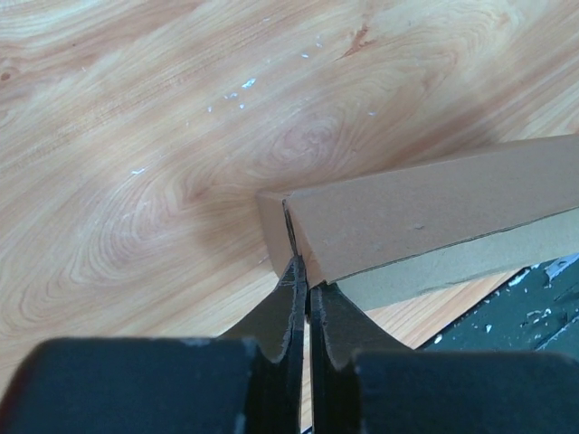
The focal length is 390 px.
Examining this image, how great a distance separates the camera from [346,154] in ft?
0.803

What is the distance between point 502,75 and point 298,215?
21.4 cm

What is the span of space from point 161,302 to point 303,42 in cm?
17.3

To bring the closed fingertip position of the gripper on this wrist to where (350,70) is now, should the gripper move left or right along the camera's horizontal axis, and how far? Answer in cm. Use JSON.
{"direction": "right", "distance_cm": 3.0}

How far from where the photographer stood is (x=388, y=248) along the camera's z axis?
0.381 ft

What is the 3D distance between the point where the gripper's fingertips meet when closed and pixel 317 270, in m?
0.034

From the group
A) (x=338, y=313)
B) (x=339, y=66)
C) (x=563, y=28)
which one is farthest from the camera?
(x=563, y=28)

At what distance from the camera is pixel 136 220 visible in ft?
0.724

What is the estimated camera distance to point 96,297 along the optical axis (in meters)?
0.221

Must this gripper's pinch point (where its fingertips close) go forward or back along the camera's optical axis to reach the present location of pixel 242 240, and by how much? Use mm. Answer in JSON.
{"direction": "forward", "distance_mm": 87}

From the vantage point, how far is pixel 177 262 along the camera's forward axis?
0.751 ft

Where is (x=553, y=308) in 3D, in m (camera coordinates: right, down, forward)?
(0.211, 0.073, 0.297)

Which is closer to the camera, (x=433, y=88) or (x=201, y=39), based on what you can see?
(x=201, y=39)

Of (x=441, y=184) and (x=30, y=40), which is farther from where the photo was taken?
(x=30, y=40)

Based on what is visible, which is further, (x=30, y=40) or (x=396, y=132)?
(x=396, y=132)

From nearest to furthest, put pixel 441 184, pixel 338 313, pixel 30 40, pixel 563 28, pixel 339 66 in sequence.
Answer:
pixel 338 313
pixel 441 184
pixel 30 40
pixel 339 66
pixel 563 28

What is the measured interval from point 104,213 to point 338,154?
139 mm

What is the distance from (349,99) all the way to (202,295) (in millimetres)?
149

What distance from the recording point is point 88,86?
208mm

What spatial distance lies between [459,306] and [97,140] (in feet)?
0.847

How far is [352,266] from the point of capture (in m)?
0.110

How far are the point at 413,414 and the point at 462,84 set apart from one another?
27.4cm

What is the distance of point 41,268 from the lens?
21.3cm

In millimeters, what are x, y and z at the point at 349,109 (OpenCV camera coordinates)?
(38, -67, 242)

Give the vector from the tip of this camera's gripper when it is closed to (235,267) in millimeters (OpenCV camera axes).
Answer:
(-39, 11, 88)

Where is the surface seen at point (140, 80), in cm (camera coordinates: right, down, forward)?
(-7.9, -7.3, 21.3)

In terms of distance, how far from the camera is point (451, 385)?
31mm
